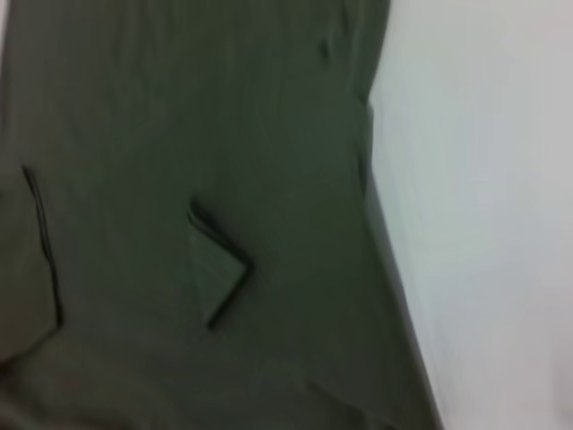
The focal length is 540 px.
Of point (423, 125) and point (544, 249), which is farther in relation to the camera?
point (423, 125)

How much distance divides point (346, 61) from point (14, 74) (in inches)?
18.31

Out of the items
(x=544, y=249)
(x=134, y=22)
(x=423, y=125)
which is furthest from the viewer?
(x=134, y=22)

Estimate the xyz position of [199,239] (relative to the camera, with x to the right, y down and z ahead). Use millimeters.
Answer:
(-64, 16, 377)

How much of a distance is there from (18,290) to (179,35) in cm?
27.7

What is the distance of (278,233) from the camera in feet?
1.099

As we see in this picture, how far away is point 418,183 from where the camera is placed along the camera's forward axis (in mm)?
286

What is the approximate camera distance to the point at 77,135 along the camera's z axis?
51.3 cm

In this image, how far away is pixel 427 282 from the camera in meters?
0.271

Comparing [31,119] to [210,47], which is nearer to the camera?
[210,47]

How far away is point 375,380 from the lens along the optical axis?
0.903ft

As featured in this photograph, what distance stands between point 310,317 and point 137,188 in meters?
0.203

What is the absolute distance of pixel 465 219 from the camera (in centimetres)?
26.7

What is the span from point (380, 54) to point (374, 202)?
3.53 inches

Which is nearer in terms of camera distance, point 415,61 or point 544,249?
point 544,249

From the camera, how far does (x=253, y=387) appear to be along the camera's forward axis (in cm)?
32.2

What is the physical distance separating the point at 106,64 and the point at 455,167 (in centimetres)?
36.5

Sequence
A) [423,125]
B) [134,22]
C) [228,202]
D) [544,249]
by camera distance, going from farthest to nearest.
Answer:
[134,22], [228,202], [423,125], [544,249]

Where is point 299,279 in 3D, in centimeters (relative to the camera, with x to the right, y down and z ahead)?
(0.4, 3.8, 31.8)

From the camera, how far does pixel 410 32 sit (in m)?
0.309

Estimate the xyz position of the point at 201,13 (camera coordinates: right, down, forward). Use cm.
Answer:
(-7.2, -16.2, 43.6)

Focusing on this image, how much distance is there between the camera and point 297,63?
35.7cm

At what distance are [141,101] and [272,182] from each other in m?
0.178
